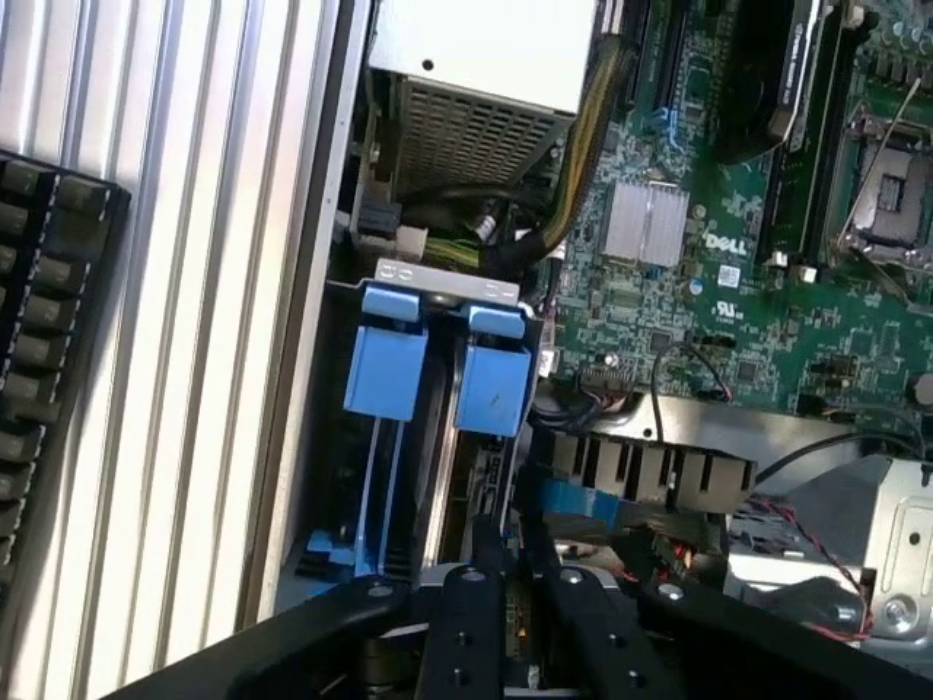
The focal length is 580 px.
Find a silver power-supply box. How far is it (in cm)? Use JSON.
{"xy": [487, 73], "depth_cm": 16.4}
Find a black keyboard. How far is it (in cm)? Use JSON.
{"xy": [63, 218], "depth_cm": 28.0}
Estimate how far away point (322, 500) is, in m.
0.222
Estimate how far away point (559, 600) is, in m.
0.100
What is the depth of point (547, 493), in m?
0.245
